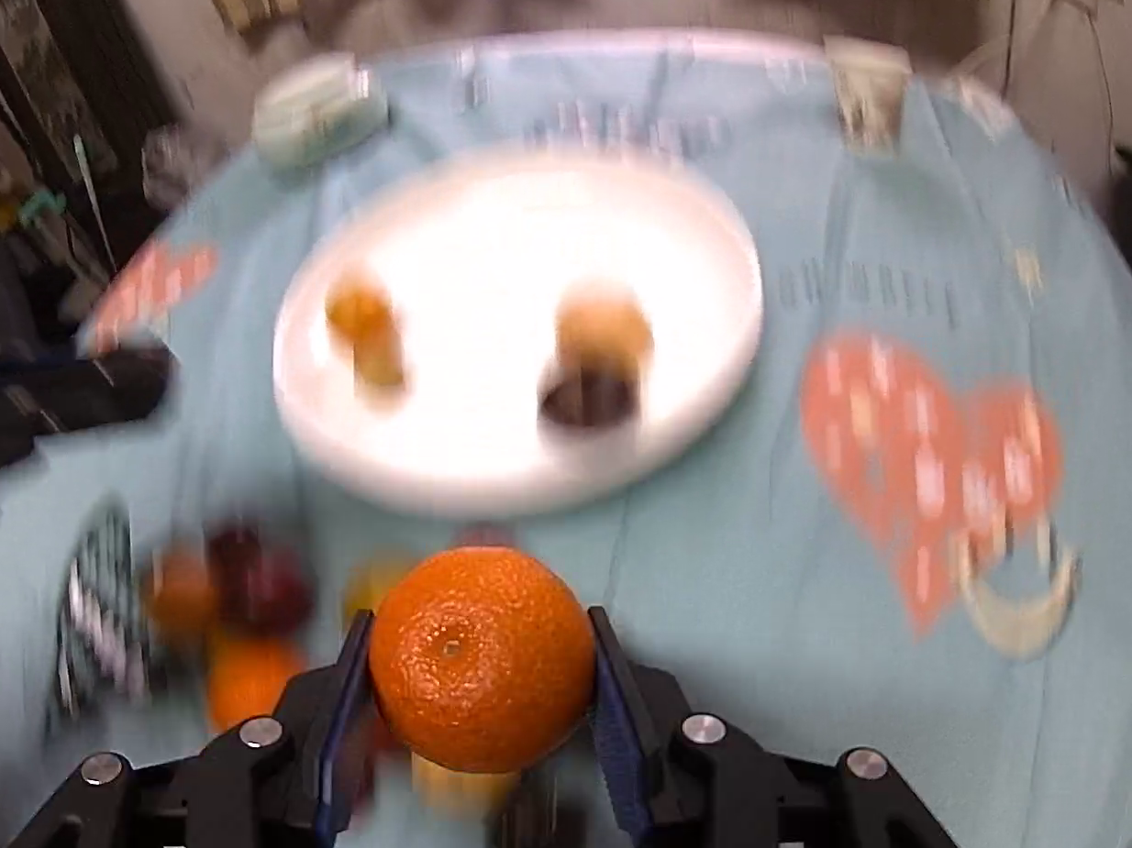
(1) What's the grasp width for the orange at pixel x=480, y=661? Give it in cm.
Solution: 4 centimeters
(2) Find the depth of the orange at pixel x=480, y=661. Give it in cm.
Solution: 9 centimeters
